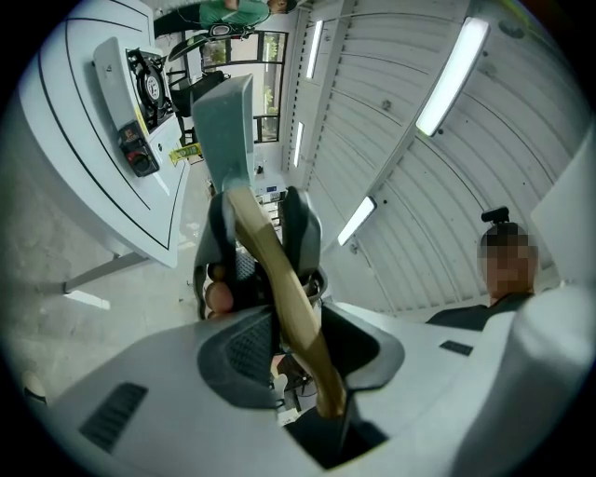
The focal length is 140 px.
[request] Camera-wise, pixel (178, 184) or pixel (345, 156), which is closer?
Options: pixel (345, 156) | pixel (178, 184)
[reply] pixel (178, 184)
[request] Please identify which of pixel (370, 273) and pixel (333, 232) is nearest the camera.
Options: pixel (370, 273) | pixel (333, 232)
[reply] pixel (370, 273)
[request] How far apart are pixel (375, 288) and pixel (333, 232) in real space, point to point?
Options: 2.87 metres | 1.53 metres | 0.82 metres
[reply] 1.53 metres
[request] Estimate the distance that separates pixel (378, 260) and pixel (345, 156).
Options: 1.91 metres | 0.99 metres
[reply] 1.91 metres
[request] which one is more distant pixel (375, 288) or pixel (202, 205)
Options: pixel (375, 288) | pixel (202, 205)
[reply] pixel (202, 205)
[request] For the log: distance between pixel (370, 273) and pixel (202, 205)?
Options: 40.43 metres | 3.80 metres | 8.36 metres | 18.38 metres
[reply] 3.80 metres
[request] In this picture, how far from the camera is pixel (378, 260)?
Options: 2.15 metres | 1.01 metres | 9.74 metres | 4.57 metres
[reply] 2.15 metres
